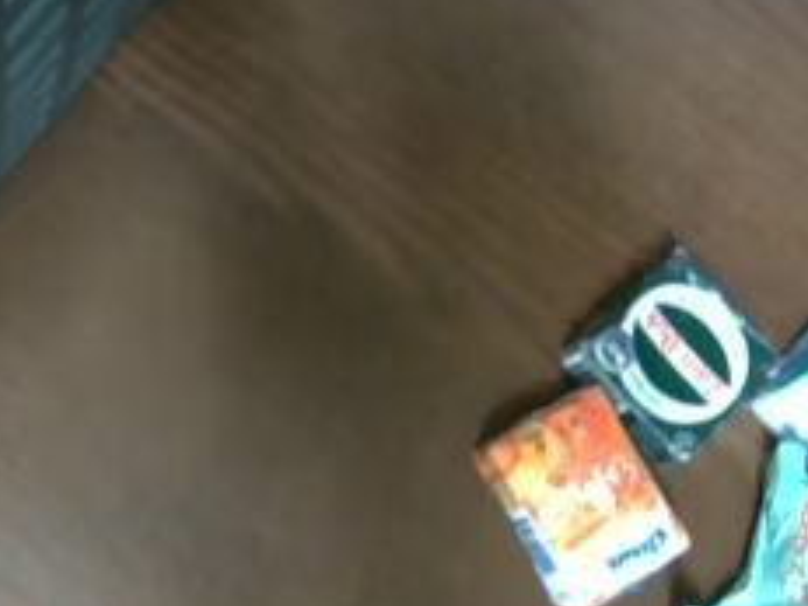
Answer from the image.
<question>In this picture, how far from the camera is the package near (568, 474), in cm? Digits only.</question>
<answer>43.1</answer>
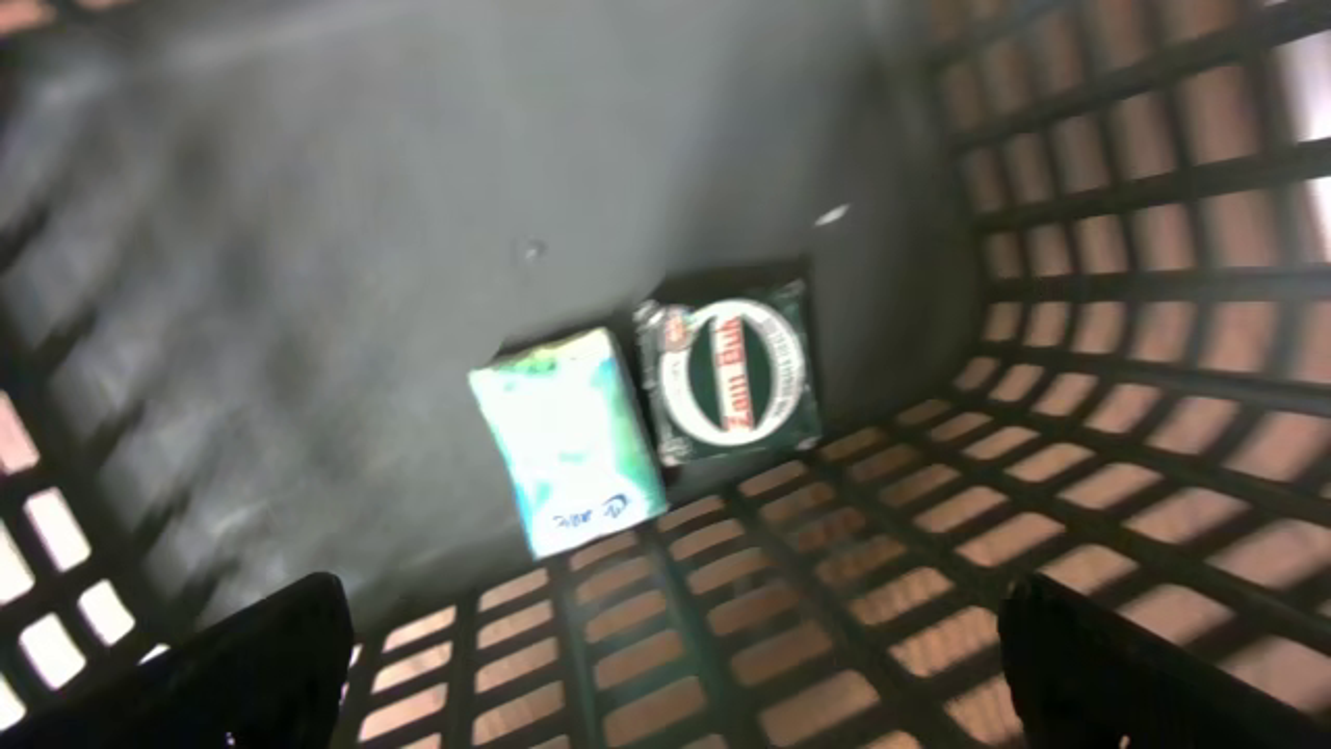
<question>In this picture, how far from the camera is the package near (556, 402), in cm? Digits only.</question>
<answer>24.2</answer>
